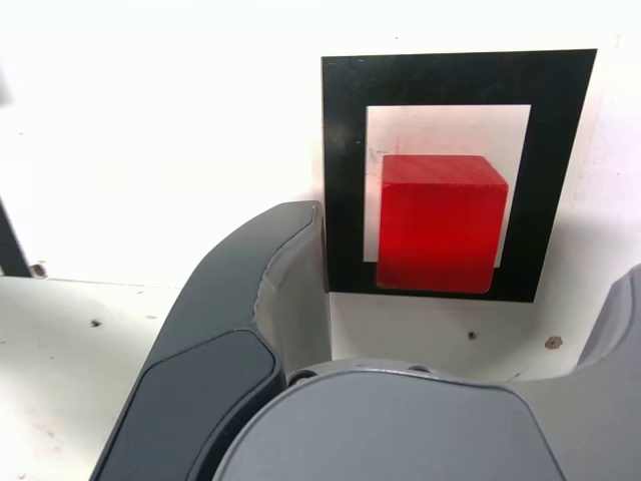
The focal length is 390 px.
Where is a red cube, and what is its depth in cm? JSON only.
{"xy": [442, 200], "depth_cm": 13.2}
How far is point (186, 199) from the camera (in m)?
0.19
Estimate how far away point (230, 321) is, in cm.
7.8
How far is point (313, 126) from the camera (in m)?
0.16
